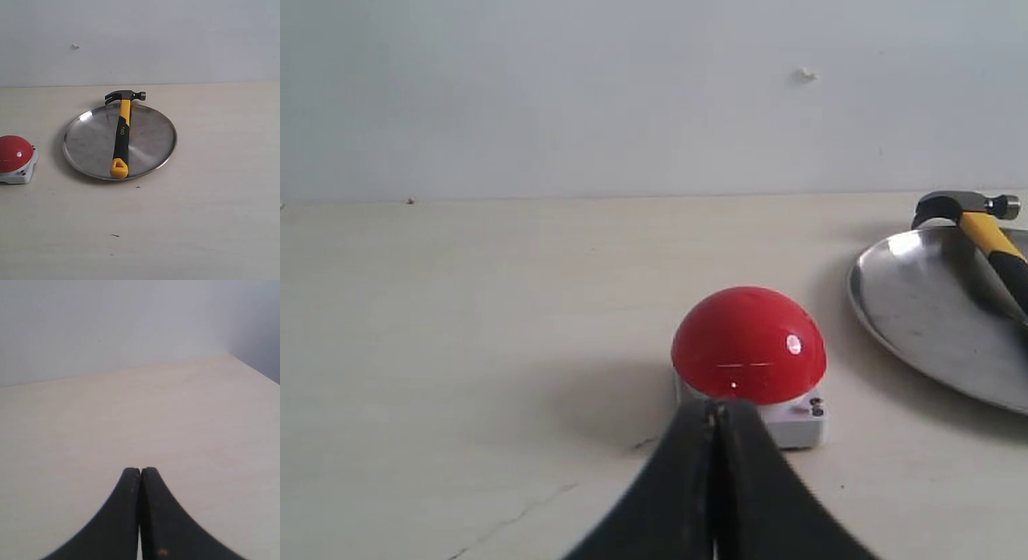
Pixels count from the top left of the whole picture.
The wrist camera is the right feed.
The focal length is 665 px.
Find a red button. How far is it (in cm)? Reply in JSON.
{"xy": [749, 343], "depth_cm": 34.5}
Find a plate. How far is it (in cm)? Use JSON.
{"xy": [929, 317], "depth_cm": 49.4}
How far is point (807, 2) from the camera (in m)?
0.60
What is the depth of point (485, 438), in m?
0.38
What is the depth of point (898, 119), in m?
0.67
